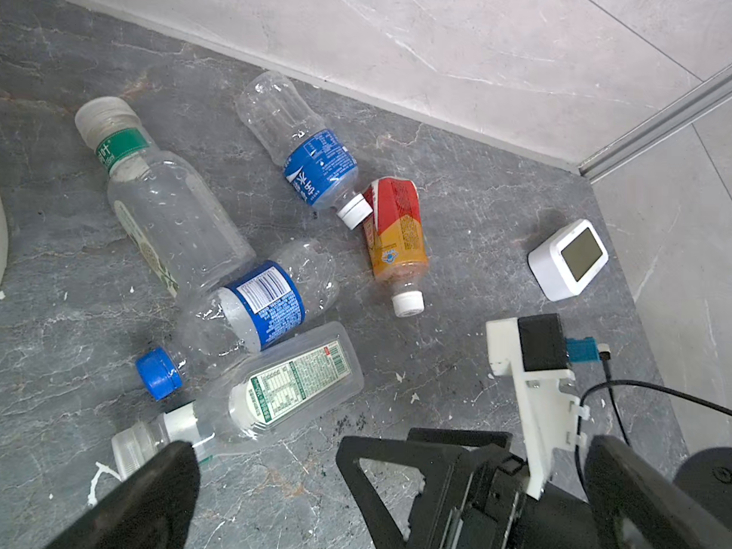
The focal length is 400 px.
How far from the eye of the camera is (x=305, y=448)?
34.6 centimetres

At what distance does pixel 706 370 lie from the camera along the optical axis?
2.092 feet

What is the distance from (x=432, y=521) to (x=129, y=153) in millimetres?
302

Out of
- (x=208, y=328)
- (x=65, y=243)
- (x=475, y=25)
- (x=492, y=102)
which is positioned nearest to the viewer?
(x=208, y=328)

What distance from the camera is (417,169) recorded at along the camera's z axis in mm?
526

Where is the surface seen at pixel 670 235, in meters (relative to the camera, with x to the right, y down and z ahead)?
(0.552, -0.067, 0.684)

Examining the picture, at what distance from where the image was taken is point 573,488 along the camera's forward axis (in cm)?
47.0

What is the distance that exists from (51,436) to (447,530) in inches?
9.83

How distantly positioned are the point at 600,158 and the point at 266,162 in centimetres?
67.8

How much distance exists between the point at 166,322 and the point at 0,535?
0.446 feet

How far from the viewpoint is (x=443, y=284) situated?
479mm

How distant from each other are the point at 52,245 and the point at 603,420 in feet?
2.063

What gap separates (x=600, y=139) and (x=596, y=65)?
0.212 m

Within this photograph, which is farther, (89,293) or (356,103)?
(356,103)

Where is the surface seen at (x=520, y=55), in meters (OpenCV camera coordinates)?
(0.213, -0.283, 0.516)

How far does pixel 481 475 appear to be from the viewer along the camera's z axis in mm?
207

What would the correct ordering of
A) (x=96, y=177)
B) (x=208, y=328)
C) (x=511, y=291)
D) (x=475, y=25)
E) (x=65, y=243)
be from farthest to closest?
(x=511, y=291) > (x=475, y=25) > (x=96, y=177) > (x=65, y=243) > (x=208, y=328)

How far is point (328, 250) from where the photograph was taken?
0.419 meters

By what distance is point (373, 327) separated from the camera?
0.415 metres

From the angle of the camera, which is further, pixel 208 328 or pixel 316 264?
pixel 316 264

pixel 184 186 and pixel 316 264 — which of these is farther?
pixel 316 264

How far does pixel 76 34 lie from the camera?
1.203 feet

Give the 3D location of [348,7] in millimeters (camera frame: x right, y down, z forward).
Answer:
(-19, -283, 432)
